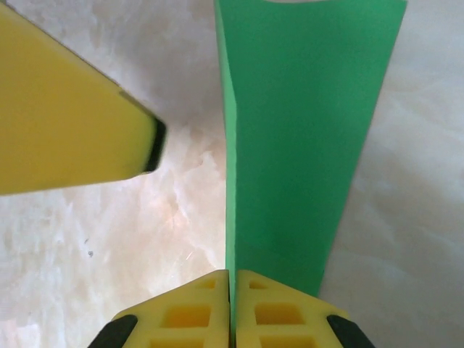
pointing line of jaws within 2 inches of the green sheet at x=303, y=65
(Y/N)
N

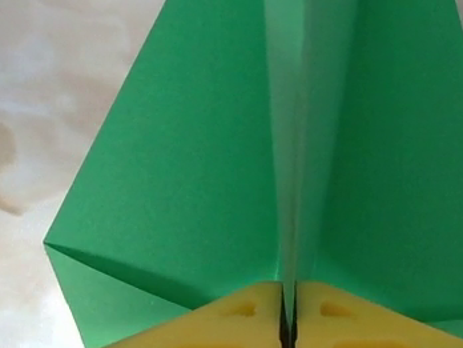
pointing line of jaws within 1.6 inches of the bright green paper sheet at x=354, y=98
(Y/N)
Y

